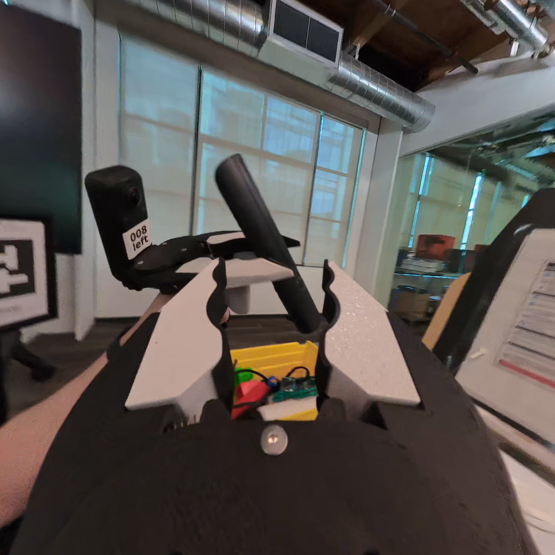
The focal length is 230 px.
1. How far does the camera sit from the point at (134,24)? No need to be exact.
2.1 metres
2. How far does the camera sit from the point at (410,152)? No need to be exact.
3.0 metres
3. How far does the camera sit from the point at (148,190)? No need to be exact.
2.5 metres
